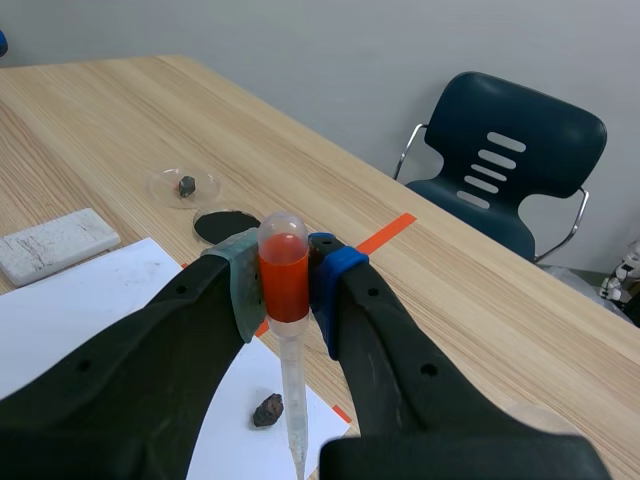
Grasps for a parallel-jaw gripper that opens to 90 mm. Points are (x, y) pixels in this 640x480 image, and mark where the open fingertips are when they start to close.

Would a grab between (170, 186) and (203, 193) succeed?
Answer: Yes

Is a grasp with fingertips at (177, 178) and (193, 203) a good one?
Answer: Yes

